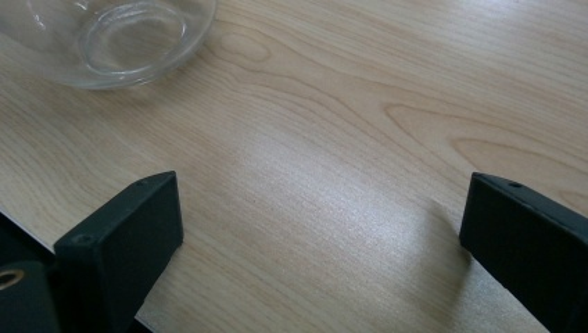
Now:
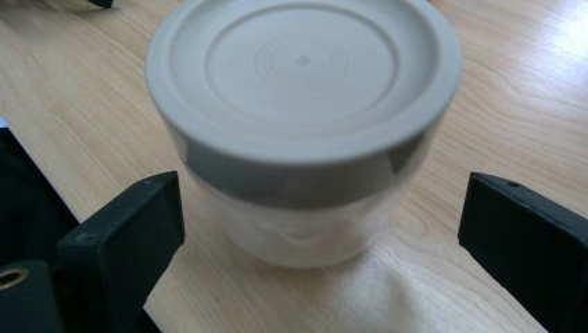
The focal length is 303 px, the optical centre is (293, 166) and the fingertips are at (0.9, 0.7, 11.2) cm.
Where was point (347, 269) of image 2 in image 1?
[181, 99]
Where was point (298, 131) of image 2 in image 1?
out of view
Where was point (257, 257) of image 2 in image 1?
[87, 97]
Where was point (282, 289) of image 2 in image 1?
[109, 126]
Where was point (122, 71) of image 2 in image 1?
out of view
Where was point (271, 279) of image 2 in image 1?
[97, 119]
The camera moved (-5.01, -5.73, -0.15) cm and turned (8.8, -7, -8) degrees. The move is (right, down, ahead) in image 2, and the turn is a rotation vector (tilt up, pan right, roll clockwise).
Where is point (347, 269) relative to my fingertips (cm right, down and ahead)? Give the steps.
Same point in image 1: (181, 99)
Lens distortion: small
Corrected for the turn = (181, 99) rotated by (-8.8, 7, 8) degrees = (230, 136)
Disparity in y = 136 - 269 = -133 px
Pixels from centre = 136 - 166 = -30 px
Depth = (focal length * move down - pixels from centre * move ahead) / disparity = (303 * (-5.73) - (-30) * (-0.15)) / (-133) = (-1736.19 - 4.5) / (-133) = -1740.69 / (-133) = 13.1 cm
Right of the camera = (x - centre x) * depth / focal length = (347 - 293) * 13.1 / 303 = 2.3 cm
Down from the camera = (y - centre y) * depth / focal length = (269 - 166) * 13.1 / 303 = 4.5 cm
From the fingertips = (right, down, depth) - fingertips = (2.3, 4.5, 13.1) - (0.9, 0.7, 11.2) = (1.4, 3.8, 1.9) cm
Is that point where the fingertips would close? no
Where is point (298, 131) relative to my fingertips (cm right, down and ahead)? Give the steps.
Same point in image 1: out of view, so can't triangulate
Depth: about 7.9 cm
Right of the camera = (x - centre x) * depth / focal length = (298 - 293) * 7.9 / 303 = 0.1 cm
Down from the camera = (y - centre y) * depth / focal length = (131 - 166) * 7.9 / 303 = -0.9 cm
From the fingertips = (right, down, depth) - fingertips = (0.1, -0.9, 7.9) - (0.9, 0.7, 11.2) = (-0.8, -1.6, -3.3) cm
Is that point where the fingertips would close? no
